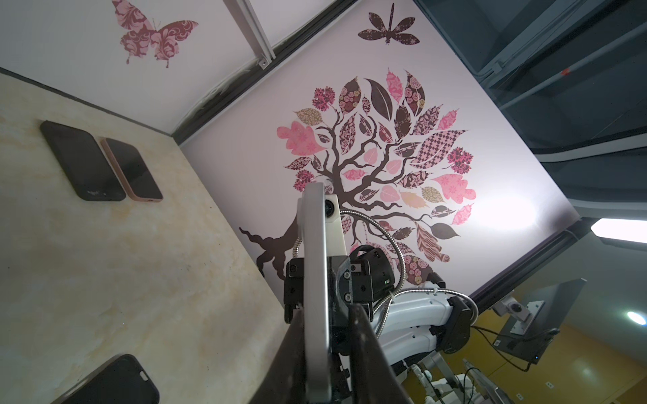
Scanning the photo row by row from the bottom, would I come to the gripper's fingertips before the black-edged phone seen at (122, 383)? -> no
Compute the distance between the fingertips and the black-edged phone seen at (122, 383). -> 0.339m
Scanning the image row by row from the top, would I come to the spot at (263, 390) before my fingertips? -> no
